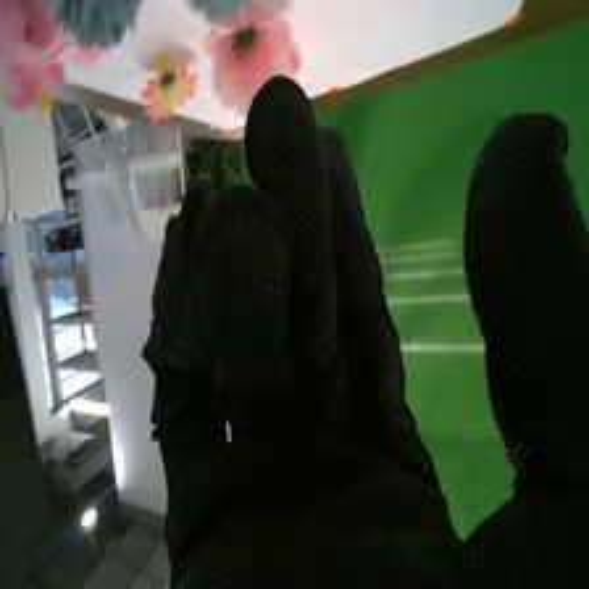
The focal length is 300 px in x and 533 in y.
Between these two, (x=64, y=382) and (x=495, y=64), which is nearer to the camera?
(x=495, y=64)

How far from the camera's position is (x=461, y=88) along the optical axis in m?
1.086

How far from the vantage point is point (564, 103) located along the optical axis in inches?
36.77

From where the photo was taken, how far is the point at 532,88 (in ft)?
3.209

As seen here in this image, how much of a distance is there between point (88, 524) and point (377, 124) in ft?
12.485

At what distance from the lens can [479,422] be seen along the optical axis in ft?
3.839

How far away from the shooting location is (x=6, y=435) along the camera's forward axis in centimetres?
70.7

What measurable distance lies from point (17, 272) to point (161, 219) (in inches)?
103.51

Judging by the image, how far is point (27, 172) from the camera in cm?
177.6

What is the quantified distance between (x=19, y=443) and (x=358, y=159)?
1.206 metres

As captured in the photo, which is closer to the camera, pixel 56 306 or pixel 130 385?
pixel 130 385

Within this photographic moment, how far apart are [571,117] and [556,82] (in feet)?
0.253

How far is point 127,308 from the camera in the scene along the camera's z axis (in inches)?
117.94

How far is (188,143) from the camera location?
2796 millimetres

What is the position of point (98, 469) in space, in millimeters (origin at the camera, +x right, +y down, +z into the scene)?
(-2694, 1347, 3987)

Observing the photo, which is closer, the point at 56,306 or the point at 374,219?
the point at 374,219

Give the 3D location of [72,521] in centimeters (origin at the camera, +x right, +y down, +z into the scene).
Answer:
(-262.8, 150.6, 343.4)
